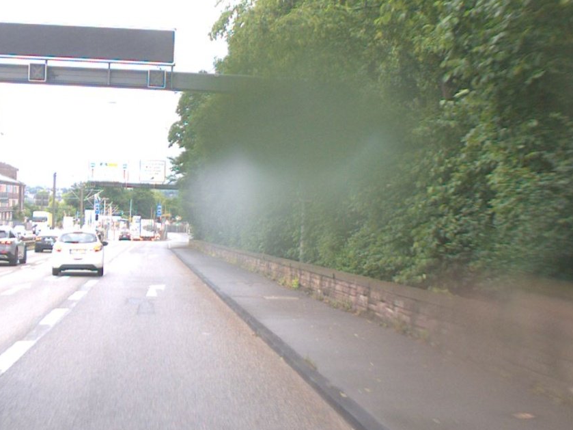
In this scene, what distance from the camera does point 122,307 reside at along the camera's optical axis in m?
21.8

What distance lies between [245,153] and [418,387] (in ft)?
101

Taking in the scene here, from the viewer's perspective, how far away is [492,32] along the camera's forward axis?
1333 cm

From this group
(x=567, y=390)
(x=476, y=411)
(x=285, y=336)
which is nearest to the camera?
(x=476, y=411)

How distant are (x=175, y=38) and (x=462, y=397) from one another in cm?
2235

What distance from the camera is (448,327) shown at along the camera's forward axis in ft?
45.7

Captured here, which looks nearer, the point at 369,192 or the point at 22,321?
the point at 22,321

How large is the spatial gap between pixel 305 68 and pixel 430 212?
3.02m

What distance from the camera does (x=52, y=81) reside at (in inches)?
1230

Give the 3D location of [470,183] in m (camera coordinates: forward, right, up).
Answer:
(16.29, 2.65, 0.43)

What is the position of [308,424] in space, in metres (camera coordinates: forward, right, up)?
(8.99, 0.17, -1.62)

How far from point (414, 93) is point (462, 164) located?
7.23 metres

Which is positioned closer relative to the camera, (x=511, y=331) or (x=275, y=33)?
(x=511, y=331)

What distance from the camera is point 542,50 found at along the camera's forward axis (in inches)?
496

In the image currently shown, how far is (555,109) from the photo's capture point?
13287mm

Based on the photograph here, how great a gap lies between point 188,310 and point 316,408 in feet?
37.4

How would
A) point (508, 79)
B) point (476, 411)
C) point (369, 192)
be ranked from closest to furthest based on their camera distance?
point (476, 411), point (508, 79), point (369, 192)

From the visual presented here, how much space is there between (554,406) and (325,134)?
60.5 feet

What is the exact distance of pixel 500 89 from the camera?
1319 cm

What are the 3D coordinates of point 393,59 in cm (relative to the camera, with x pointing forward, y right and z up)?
(2398, 228, 316)

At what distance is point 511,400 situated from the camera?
396 inches

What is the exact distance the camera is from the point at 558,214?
1208cm

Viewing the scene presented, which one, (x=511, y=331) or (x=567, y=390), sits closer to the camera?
(x=567, y=390)
